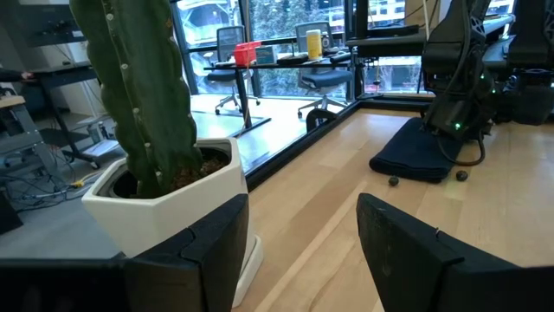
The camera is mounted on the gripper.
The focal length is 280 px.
To get the tool pointing straight at the cactus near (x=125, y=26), which way do I go and by how much (millimeters)? Digits only. Count right and up as positive.
(-117, 76)
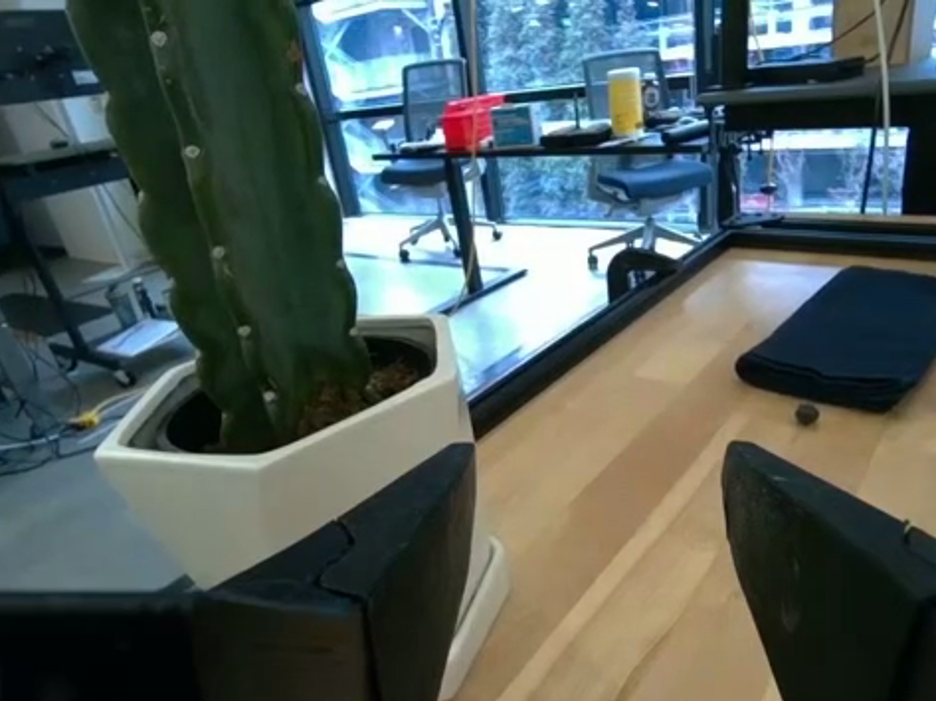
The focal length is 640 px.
To get the tool pointing straight at the cactus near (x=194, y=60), which way do I go and by how much (millimeters)? Digits only. Positive means right and up.
(-117, 76)
